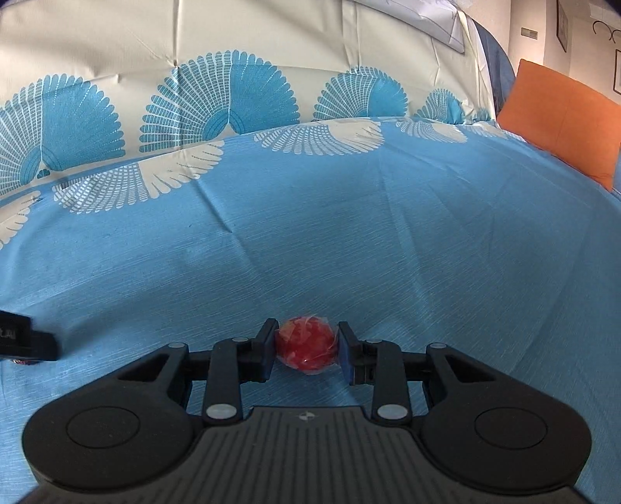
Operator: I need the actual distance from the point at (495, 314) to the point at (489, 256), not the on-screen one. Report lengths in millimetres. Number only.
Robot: 73
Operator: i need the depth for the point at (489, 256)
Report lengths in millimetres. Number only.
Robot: 226
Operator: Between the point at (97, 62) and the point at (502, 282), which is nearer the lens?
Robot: point at (502, 282)
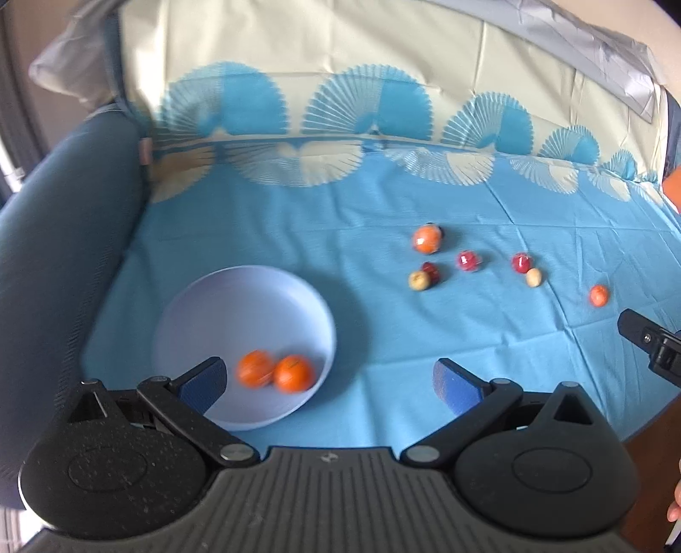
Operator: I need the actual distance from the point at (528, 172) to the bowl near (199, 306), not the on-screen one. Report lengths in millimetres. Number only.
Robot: 719
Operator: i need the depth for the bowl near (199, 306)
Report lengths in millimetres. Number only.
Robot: 353
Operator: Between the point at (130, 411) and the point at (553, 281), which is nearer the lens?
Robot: point at (130, 411)
